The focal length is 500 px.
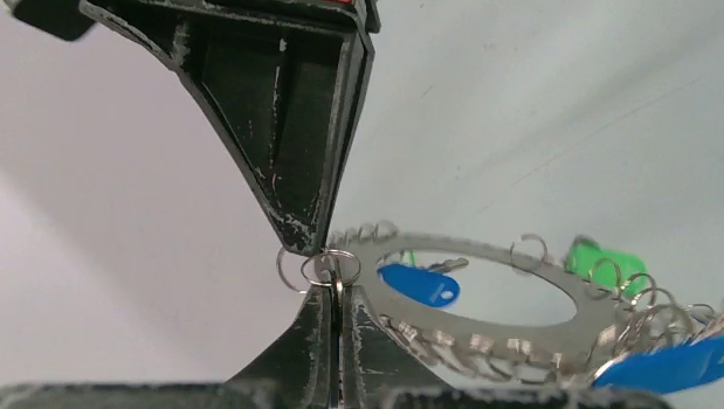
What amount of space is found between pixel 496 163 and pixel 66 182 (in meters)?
0.575

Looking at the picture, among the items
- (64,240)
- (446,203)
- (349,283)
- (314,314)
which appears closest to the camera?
(314,314)

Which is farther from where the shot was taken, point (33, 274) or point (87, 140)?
point (87, 140)

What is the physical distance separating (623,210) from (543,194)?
8.2cm

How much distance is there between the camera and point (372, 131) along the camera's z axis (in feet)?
2.528

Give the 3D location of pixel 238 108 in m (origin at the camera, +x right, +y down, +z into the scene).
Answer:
(-0.045, -0.035, 0.183)

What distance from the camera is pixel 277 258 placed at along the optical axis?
81.4 centimetres

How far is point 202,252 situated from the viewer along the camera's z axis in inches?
29.60

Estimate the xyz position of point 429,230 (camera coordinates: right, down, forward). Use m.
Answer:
(0.080, 0.032, 0.602)

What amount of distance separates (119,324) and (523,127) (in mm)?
557

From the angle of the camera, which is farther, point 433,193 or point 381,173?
point 381,173

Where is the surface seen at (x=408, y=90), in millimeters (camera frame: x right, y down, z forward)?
(64, -156, 704)

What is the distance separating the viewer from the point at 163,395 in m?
0.034

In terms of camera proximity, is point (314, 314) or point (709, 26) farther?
point (709, 26)

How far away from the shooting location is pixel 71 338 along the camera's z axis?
61.8 cm

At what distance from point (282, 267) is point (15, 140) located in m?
0.417

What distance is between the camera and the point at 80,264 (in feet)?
2.154

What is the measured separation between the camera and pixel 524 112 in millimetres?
509

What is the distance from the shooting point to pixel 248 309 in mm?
755

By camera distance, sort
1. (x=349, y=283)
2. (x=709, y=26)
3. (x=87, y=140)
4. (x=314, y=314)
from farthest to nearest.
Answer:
(x=87, y=140) → (x=709, y=26) → (x=349, y=283) → (x=314, y=314)

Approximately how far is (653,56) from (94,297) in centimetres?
67.6

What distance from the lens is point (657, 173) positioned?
15.00 inches

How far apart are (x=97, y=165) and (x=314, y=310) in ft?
2.335
